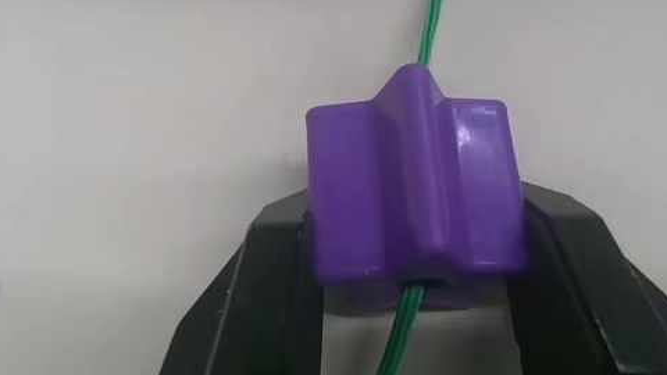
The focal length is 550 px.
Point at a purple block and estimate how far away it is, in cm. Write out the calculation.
Position in the image: (416, 195)
Opposite edges: (410, 64), (419, 281)
Size in pixels = sqrt((419 - 410)^2 + (281 - 64)^2) = 217 px
Real size ≈ 3.1 cm
Depth = focal length * real size / size in pixels = 550 * 3.1 / 217 = 7.9 cm
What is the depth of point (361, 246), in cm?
7.7
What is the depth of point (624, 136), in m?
0.106
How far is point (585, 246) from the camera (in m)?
0.070
